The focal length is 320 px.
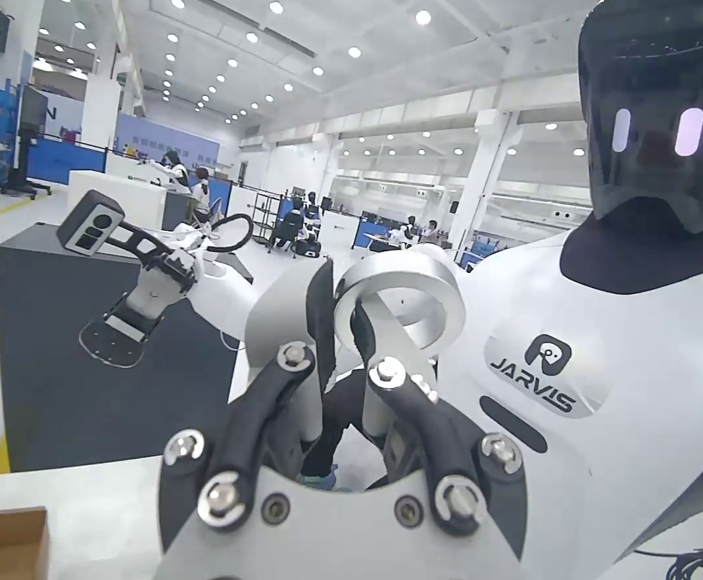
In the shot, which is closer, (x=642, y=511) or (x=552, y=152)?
(x=642, y=511)

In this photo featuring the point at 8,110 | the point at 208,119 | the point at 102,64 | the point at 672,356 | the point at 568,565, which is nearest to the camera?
the point at 672,356

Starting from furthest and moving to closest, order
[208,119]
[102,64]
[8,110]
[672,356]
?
1. [208,119]
2. [102,64]
3. [8,110]
4. [672,356]

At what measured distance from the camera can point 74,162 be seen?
5442mm

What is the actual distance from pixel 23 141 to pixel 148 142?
214.9 cm

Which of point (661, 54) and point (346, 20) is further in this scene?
point (346, 20)

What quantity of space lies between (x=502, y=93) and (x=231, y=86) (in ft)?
18.763

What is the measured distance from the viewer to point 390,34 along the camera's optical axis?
16.552 feet

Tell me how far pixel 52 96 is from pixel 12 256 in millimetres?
7430

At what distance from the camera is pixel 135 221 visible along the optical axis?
0.998 m

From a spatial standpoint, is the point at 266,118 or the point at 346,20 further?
the point at 266,118

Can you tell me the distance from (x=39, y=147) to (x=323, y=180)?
540.7 cm

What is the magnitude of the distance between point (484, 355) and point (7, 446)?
1562 millimetres

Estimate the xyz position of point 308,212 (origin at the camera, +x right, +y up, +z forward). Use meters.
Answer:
(-0.841, 1.522, 6.176)

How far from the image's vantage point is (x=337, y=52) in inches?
229.14

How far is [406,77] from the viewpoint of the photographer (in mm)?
6112

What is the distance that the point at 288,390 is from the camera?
8.1 centimetres

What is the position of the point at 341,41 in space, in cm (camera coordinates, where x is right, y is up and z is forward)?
(-17.5, 447.4, 548.7)

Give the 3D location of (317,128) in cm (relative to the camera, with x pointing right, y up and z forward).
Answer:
(-79.3, 375.0, 721.8)

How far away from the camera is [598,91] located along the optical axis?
0.899 ft

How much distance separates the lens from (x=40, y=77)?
5581mm

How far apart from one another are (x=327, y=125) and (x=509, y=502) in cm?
817.7

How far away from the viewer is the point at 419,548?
0.177ft
